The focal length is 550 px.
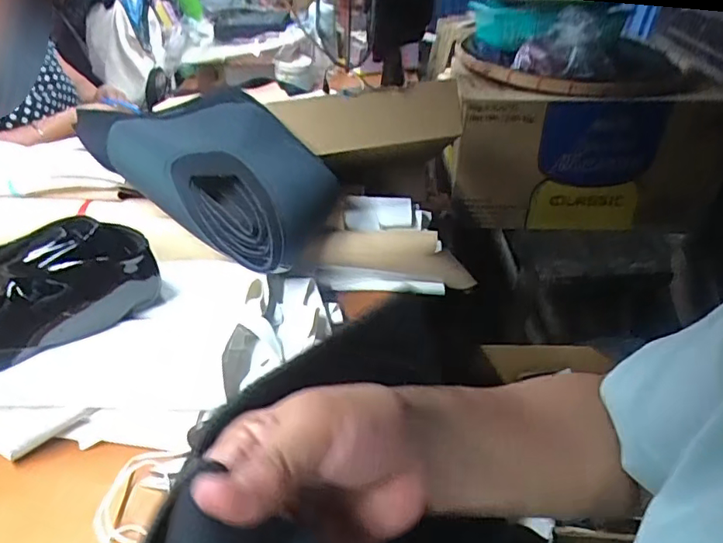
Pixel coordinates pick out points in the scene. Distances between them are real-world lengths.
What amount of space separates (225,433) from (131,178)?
417 mm

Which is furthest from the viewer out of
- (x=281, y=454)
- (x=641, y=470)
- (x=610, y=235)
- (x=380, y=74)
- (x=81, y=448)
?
(x=380, y=74)

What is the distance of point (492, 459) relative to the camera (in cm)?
27.8

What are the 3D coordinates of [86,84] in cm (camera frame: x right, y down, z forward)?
(-58.5, -39.7, 116.0)

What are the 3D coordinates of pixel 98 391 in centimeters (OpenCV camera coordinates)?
(-23.6, 10.8, 48.9)

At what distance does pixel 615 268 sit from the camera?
1.145 meters

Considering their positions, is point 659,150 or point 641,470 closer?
point 641,470

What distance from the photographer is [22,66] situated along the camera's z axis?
36.16 inches

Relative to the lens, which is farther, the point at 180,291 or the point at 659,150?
the point at 659,150

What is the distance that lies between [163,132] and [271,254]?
0.603 ft

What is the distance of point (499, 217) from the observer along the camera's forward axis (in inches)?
41.09

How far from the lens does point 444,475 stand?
26.0 centimetres

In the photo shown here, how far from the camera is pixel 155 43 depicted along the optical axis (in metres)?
1.361

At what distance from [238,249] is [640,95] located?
3.176 ft

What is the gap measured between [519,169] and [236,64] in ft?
2.345

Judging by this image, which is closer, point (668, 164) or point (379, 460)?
point (379, 460)

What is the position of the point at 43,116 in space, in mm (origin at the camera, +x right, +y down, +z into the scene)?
(-601, -293, 1031)

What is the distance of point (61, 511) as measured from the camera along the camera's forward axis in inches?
16.89

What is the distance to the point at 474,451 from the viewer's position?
272 mm

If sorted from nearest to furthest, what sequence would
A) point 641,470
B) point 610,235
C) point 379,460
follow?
1. point 379,460
2. point 641,470
3. point 610,235

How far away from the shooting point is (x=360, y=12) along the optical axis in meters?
1.096

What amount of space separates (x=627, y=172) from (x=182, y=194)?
3.261 feet

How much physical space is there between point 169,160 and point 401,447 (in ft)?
1.419
